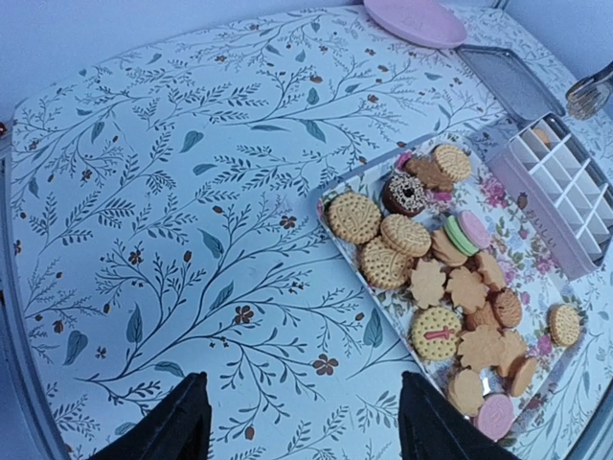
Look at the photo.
### Moving the golden cookie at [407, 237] the greatest distance sideways to touch a side border, which border, left or right, would it touch?
A. left B. right
A. left

### Suppose you stand behind the camera facing the same way. Which shoulder, right or left, is the golden cookie farther from?
A. right B. left
B. left

